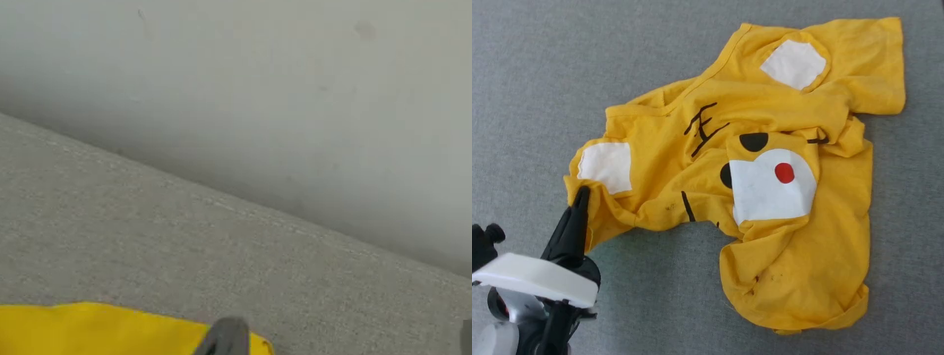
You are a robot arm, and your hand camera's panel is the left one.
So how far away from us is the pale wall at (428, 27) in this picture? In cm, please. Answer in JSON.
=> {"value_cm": 27.5}
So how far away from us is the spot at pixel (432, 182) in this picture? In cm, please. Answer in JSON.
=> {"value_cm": 35.9}
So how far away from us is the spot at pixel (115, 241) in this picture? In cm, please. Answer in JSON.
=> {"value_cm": 26.2}
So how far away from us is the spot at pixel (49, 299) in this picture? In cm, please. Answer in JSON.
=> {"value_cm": 24.1}
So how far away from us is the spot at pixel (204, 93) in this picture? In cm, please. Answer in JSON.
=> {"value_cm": 40.2}
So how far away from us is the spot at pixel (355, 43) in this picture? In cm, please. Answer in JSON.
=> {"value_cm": 30.6}
